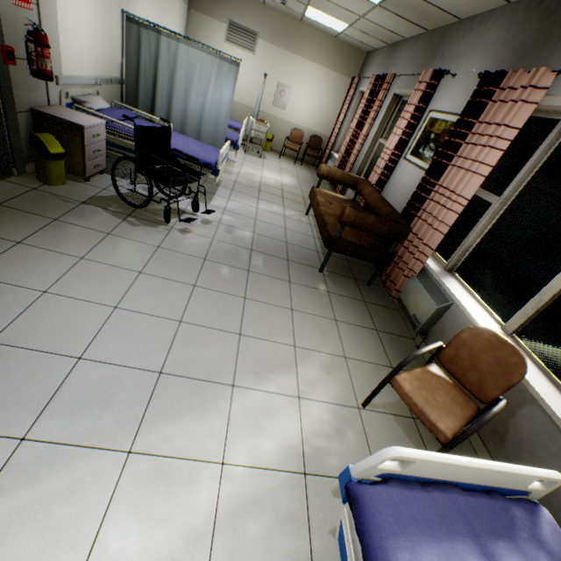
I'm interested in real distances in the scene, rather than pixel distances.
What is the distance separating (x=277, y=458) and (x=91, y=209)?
3209mm

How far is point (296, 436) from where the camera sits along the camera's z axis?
185cm

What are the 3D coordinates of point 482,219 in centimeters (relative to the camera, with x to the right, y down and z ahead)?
(206, -62, 286)

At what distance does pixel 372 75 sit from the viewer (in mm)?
6375

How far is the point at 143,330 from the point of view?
2.12 metres

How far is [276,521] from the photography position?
1.46m

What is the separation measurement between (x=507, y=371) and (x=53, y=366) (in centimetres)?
289

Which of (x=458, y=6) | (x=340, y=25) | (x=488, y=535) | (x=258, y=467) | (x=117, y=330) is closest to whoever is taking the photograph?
(x=488, y=535)

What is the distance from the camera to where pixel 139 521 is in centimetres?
129

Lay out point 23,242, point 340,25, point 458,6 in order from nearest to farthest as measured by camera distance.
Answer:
point 23,242 < point 458,6 < point 340,25

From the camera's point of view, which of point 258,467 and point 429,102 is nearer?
point 258,467

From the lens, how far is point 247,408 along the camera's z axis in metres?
1.90

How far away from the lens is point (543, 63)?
8.32 ft

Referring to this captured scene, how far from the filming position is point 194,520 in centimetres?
136

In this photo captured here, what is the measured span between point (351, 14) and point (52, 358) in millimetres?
7248

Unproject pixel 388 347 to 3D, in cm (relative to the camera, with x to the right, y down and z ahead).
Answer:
(113, 70, 294)

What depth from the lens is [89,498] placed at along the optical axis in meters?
1.30

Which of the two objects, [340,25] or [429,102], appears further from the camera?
[340,25]

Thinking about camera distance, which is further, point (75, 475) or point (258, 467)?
point (258, 467)

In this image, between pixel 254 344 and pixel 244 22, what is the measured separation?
9.06 meters

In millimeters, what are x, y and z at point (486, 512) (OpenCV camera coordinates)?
(893, 1003, 1213)

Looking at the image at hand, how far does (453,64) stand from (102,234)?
196 inches

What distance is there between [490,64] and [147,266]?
14.3 feet
